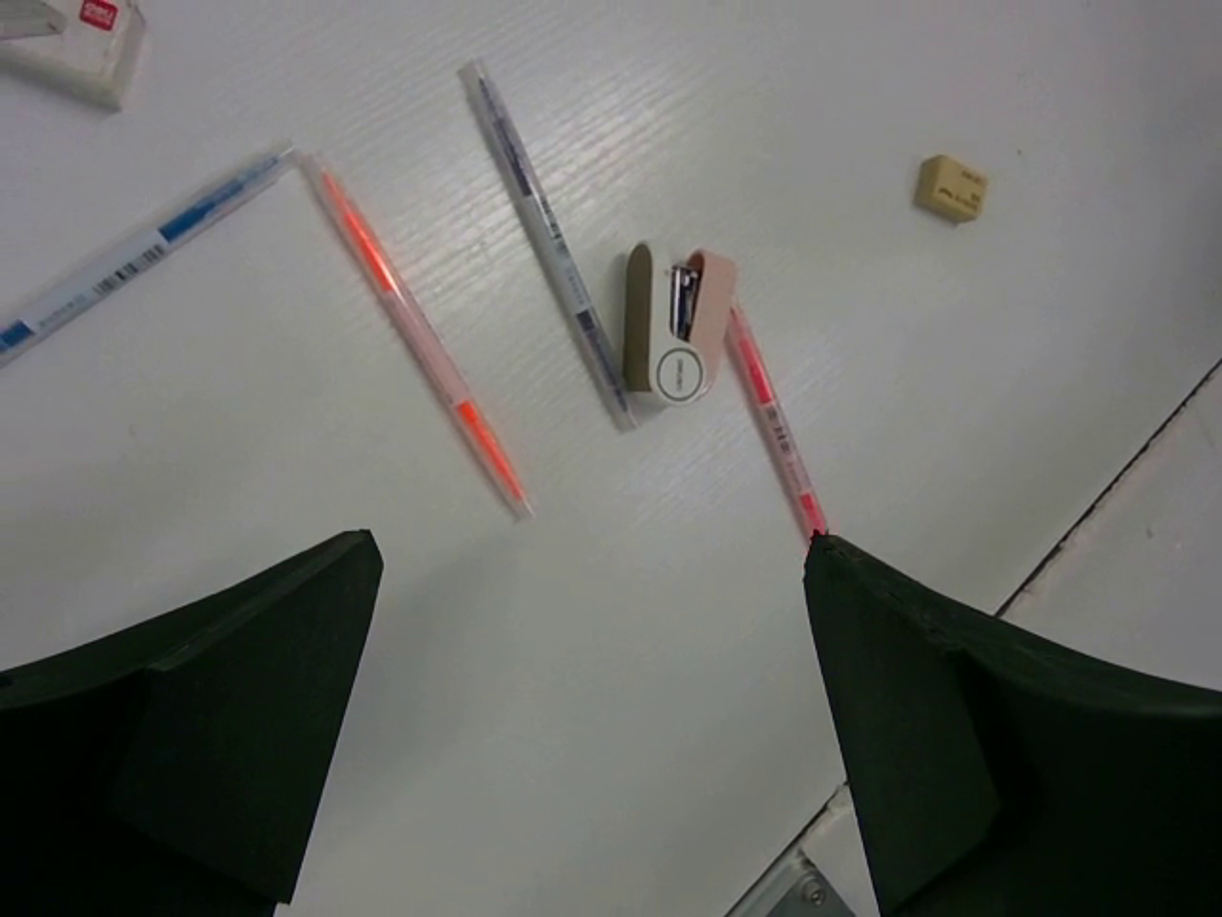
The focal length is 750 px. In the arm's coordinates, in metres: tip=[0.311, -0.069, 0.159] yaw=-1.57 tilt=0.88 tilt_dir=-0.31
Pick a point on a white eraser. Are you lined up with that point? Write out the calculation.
White eraser: at (86, 58)
Spot straight below the gripper: (463, 491)
Gap right in the picture ≈ -0.114 m
Gap up in the picture ≈ 0.137 m
Picture right, in the arm's axes = (cos(yaw), sin(yaw)) = (cos(-1.57), sin(-1.57)) = (0.001, -1.000)
Picture up, in the arm's axes = (-sin(yaw), cos(yaw)) = (1.000, 0.001)
Move = gap right × picture right + gap up × picture up = -0.114 × (0.001, -1.000) + 0.137 × (1.000, 0.001) = (0.137, 0.114) m
New position = tip + move = (0.311, -0.069) + (0.137, 0.114) = (0.448, 0.045) m
Length of the move = √(0.137² + 0.114²) = 0.178 m
Lined up (within 0.02 m)? 0.178 ≥ 0.02, so no
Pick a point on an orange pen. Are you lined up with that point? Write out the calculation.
Orange pen: at (409, 319)
Spot straight below the gripper: (463, 491)
Gap right in the picture ≈ -0.020 m
Gap up in the picture ≈ 0.065 m
Picture right, in the arm's axes = (cos(yaw), sin(yaw)) = (cos(-1.57), sin(-1.57)) = (0.001, -1.000)
Picture up, in the arm's axes = (-sin(yaw), cos(yaw)) = (1.000, 0.001)
Move = gap right × picture right + gap up × picture up = -0.020 × (0.001, -1.000) + 0.065 × (1.000, 0.001) = (0.065, 0.020) m
New position = tip + move = (0.311, -0.069) + (0.065, 0.020) = (0.376, -0.049) m
Length of the move = √(0.065² + 0.020²) = 0.068 m
Lined up (within 0.02 m)? 0.068 ≥ 0.02, so no
